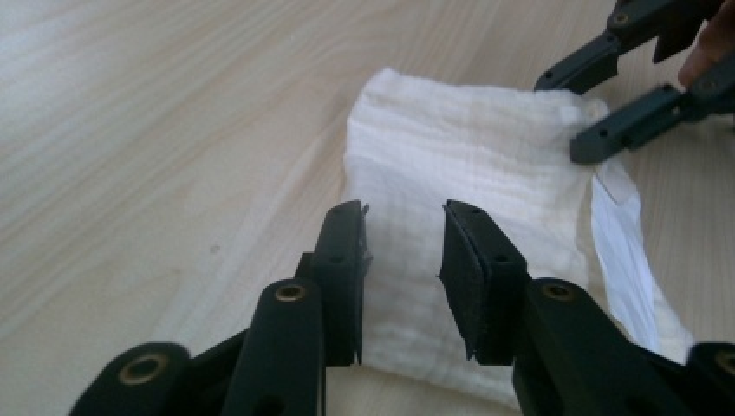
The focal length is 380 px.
**Does the surface at [283, 54] lie farther from the camera than the surface at [493, 132]?**
Yes.

**Say whether the cloth at [468, 148] is located less than 140 mm from the camera that shot this.**
No.

**Depth-wise, the surface at [387, 364] or the surface at [529, 129]: which comes first?**
Between the surface at [387, 364] and the surface at [529, 129], the one closer to the camera is the surface at [387, 364].

**What's the depth of the surface at [165, 304] in this frame?**
The camera is separated from the surface at [165, 304] by 131 mm.

